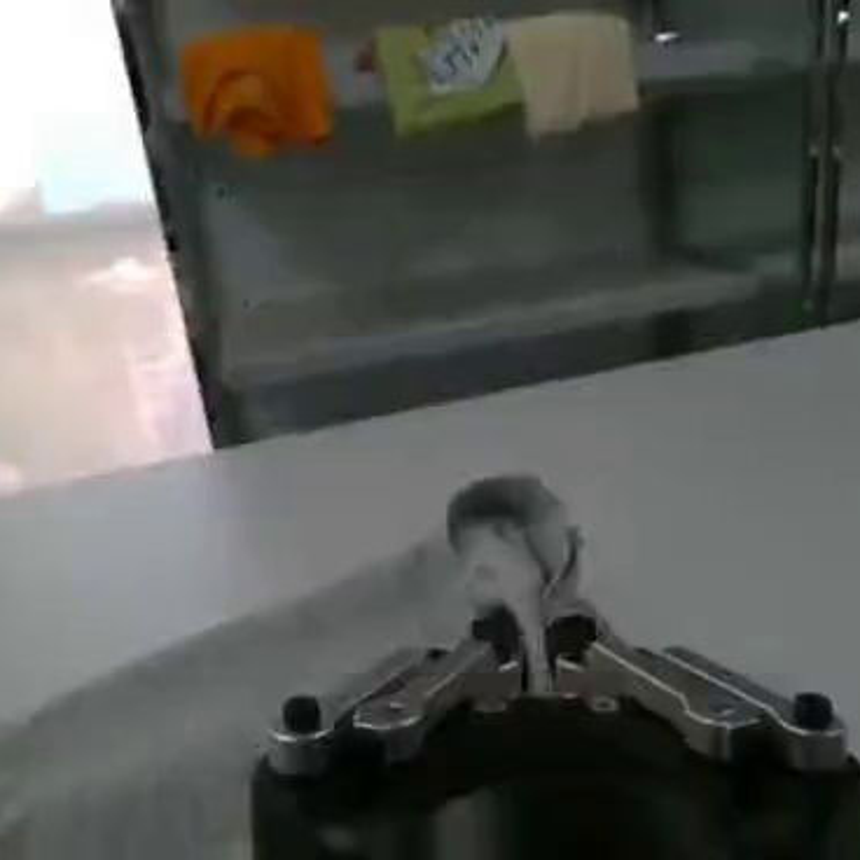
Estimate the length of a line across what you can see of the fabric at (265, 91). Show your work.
Physical span ≈ 18.1 cm
Edges: (188, 107), (326, 79)
Span in the image = √((326 − 188)² + (107 − 79)²) = 141 px
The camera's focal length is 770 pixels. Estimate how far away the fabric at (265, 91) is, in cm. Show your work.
Distance from the camera = focal length × physical span / span in the image = 770 × 18.1 / 141 = 98.8 cm
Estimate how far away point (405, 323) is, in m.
1.233
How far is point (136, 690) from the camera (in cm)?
31.3
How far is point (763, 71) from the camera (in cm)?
122.8
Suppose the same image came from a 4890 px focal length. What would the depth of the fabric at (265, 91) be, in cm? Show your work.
Distance from the camera = focal length × physical span / span in the image = 4890 × 18.1 / 141 = 627.7 cm
